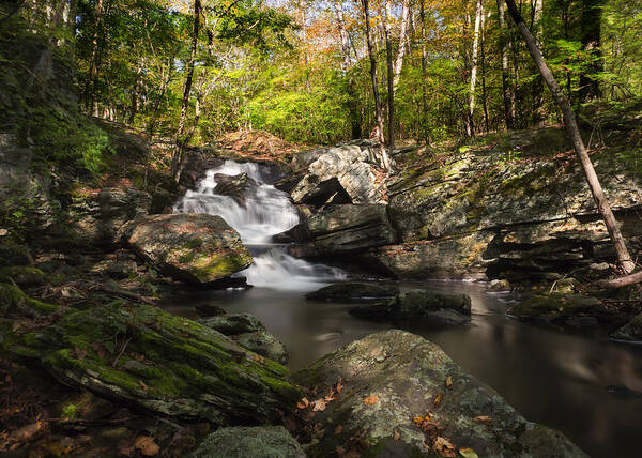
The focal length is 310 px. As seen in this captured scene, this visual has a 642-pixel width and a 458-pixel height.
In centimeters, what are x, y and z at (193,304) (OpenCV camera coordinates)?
(-347, 205, 854)

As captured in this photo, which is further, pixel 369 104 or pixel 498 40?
pixel 369 104

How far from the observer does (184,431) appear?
8.34ft

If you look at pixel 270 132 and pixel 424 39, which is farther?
pixel 270 132

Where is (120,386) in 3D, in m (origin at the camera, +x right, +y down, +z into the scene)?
(-1.56, 1.23, 2.45)

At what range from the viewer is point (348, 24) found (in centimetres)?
1938

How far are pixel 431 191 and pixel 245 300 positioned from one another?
7862mm

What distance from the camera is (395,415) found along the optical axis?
9.66ft

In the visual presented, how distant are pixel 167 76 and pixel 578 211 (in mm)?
16345

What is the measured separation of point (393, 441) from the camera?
2.68m

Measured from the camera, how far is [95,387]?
7.92 feet

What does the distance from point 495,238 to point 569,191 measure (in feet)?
7.95

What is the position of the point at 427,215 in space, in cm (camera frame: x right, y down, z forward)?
(397, -50, 1174)

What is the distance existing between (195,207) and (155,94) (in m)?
5.87

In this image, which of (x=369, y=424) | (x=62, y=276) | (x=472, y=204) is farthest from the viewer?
(x=472, y=204)

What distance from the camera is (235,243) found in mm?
9883

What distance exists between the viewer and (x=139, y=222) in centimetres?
993

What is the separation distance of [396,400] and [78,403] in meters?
2.76

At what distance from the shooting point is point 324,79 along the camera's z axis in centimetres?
2017

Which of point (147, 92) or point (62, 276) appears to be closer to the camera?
point (62, 276)

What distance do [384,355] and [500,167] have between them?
32.7 feet

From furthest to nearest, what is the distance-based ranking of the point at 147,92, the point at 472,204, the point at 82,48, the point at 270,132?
the point at 270,132 → the point at 147,92 → the point at 82,48 → the point at 472,204

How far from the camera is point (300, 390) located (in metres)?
3.57
